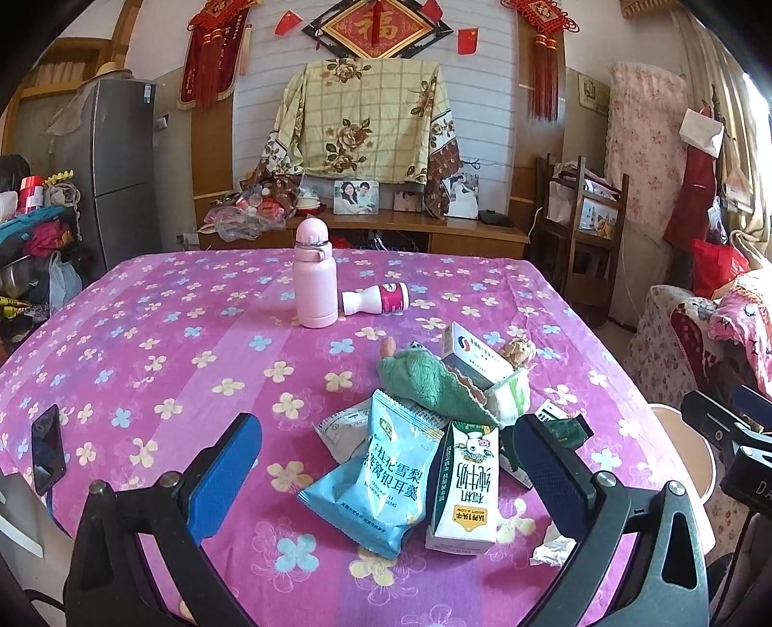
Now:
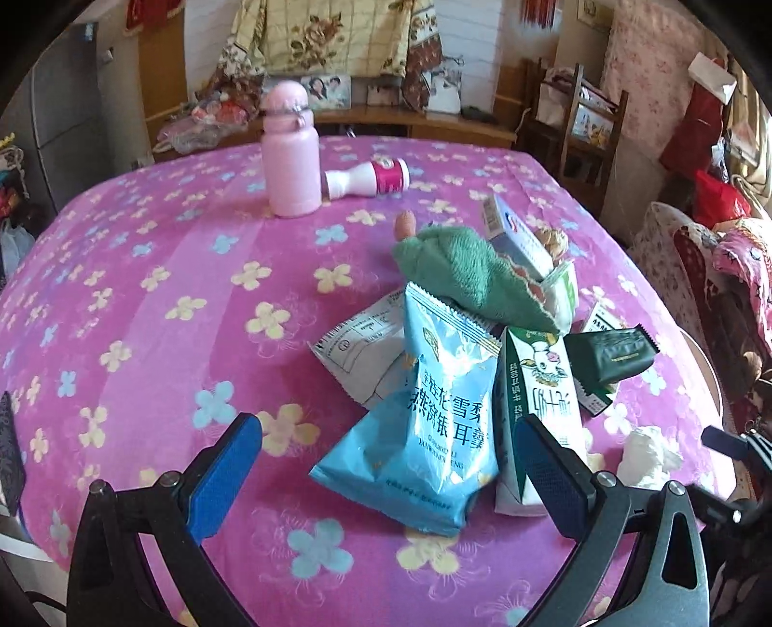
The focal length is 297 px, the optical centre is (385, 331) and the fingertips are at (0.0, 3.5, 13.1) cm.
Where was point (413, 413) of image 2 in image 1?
[363, 466]
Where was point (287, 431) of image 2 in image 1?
[291, 478]
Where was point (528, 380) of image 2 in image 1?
[457, 457]
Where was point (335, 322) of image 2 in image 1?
[333, 412]
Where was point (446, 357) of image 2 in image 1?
[397, 438]
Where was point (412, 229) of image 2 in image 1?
[391, 351]
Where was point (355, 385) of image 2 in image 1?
[339, 453]
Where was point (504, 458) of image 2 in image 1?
[432, 508]
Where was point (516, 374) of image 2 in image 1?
[449, 453]
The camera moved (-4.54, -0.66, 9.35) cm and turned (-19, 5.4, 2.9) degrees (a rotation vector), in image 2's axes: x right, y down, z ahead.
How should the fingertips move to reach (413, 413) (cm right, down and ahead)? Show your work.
Match in image 1: (363, 466)
Lens distortion: small
With the camera's turn undone = (363, 466) rotated by (19, -5.4, -2.9) degrees = (341, 362)
Parallax in x = 341 - 413 = -72 px
Pixels from centre = 341 - 385 = -44 px
Depth = (focal length * move right - pixels from centre * move ahead) / parallax = (297 * (-4.54) - (-44) * 9.35) / (-72) = (-1348.38 - (-411.4)) / (-72) = -936.98 / (-72) = 13.0 cm
Right of the camera = (x - centre x) * depth / focal length = (413 - 385) * 13.0 / 297 = 1.2 cm
Down from the camera = (y - centre y) * depth / focal length = (413 - 331) * 13.0 / 297 = 3.6 cm
Offset = (right, down, depth) - fingertips = (1.2, 3.6, 13.0) - (0.0, 3.5, 13.1) = (1.2, 0.1, -0.1) cm
Would the fingertips close on that exact spot? yes
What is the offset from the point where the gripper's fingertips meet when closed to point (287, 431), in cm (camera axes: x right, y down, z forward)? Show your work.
Match in image 1: (291, 478)
Lens distortion: too large to triangulate
Depth ~ 17.3 cm
Right of the camera ~ -6.2 cm
Down from the camera ~ 6.3 cm
Offset = (right, down, depth) - fingertips = (-6.2, 6.3, 17.3) - (0.0, 3.5, 13.1) = (-6.2, 2.8, 4.2) cm
Would the fingertips close on that exact spot? no
